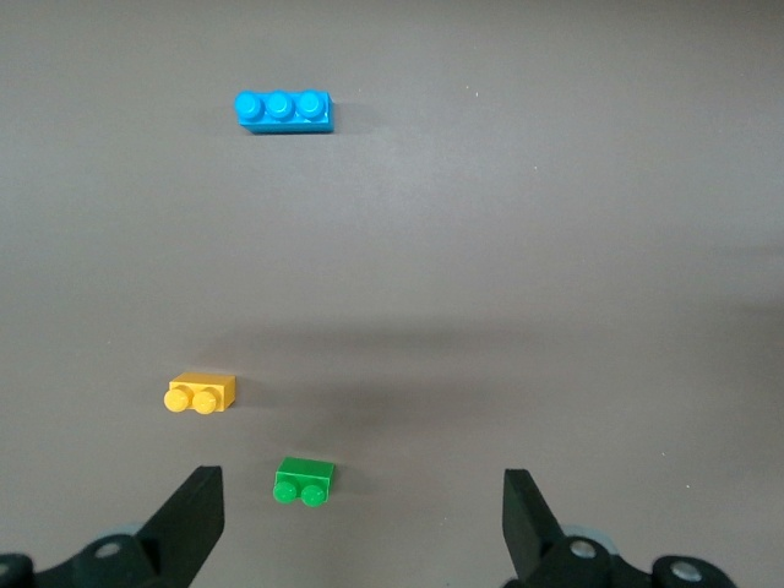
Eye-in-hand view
the green brick at pixel (300, 478), width
In centimetres, please. A rough figure will do.
6 cm

What's the spatial distance between the blue three-stud brick at pixel (278, 110) and the small yellow two-stud plastic block at pixel (205, 392) (centimetres)? A rough figure will do.
31 cm

Range to the green brick at pixel (300, 478) (centimetres)? A rough figure will do.
54 cm

What's the camera's distance to the small yellow two-stud plastic block at pixel (205, 392) (centimetres)? A rough figure will do.
52 cm

I need the length of the small yellow two-stud plastic block at pixel (205, 392). In centimetres, please. A rough figure will do.
7 cm

